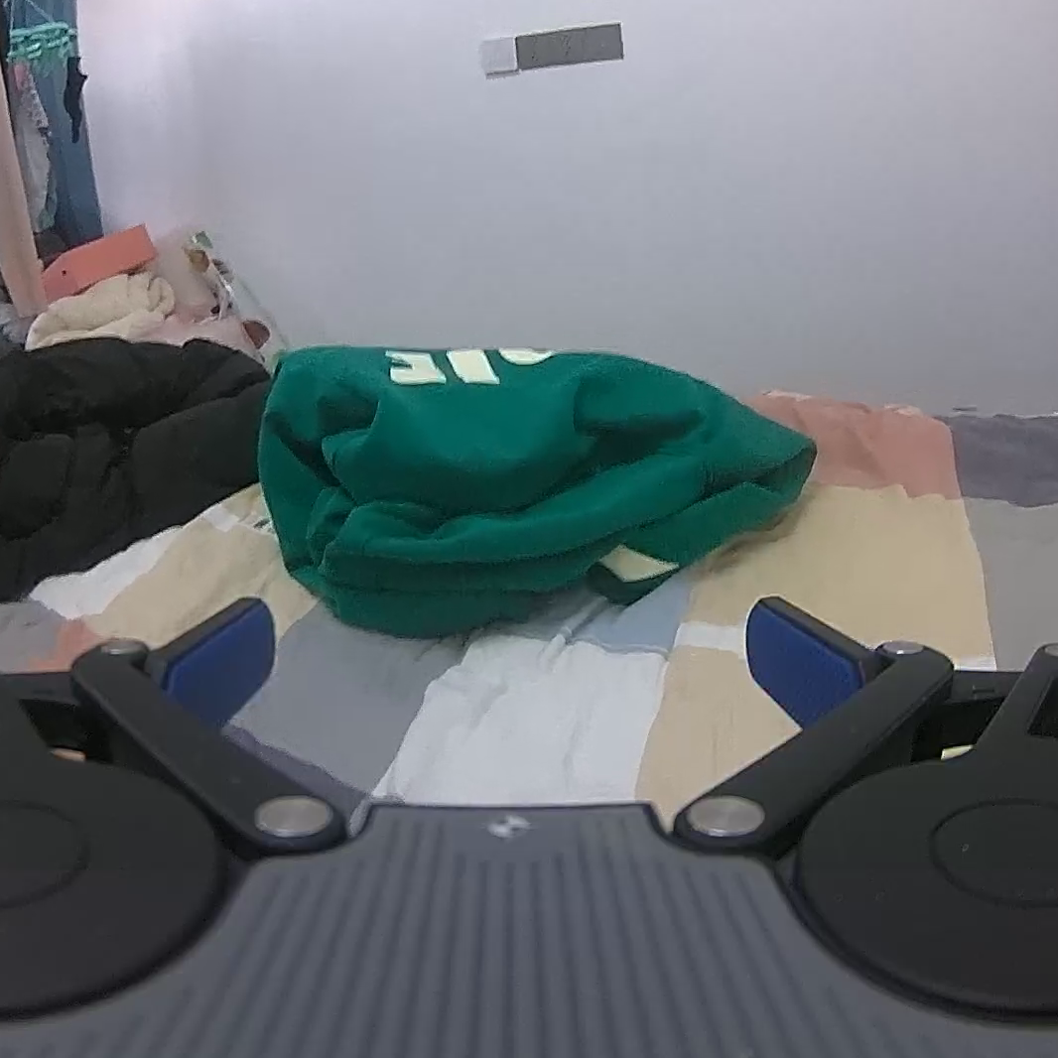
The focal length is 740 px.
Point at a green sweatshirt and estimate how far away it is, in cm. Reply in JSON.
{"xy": [437, 492], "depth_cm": 60.3}
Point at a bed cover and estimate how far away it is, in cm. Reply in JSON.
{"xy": [983, 537], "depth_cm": 58.3}
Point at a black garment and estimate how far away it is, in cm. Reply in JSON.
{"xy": [56, 457], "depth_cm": 78.5}
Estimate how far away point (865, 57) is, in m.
1.502
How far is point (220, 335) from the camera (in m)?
2.120
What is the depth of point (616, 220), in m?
1.865
